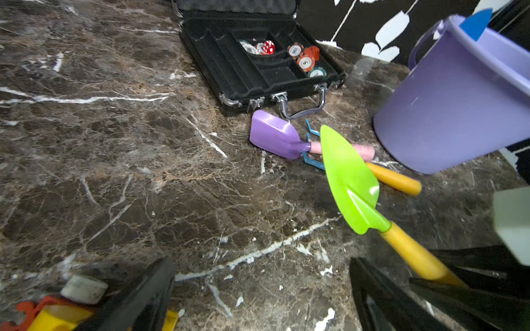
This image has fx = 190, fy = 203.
Q1. If you kept only the pixel columns with index below width / 2, would the green blade still be visible?
A1. No

Q2. If this image were displayed mirrored, would the green blade show up on the right or left half?
A2. Left

